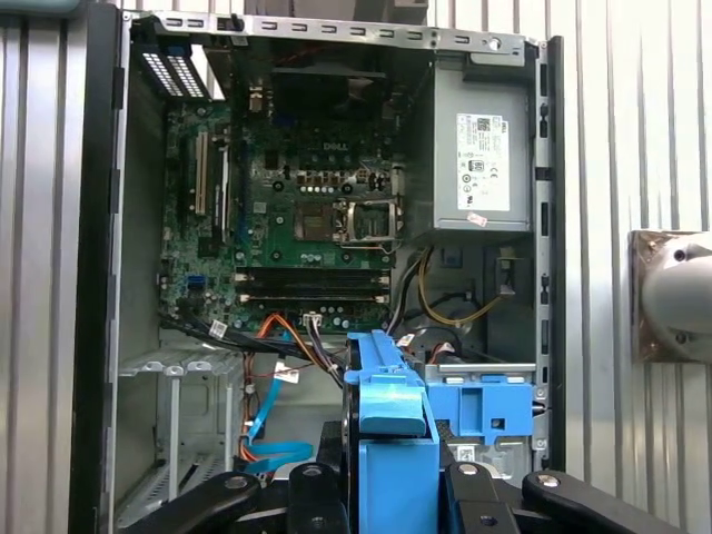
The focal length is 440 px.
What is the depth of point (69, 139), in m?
0.476
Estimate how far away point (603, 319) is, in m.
0.524
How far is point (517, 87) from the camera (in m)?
0.357
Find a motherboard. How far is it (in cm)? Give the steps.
Position in the image: (283, 208)
Edges: (164, 213), (400, 223)
Apparent size = √((400 - 164)² + (223 - 213)²) = 236 px
Actual size ≈ 24.7 cm
Distance from the camera = focal length · actual size / apparent size = 440 · 24.7 / 236 = 46.1 cm
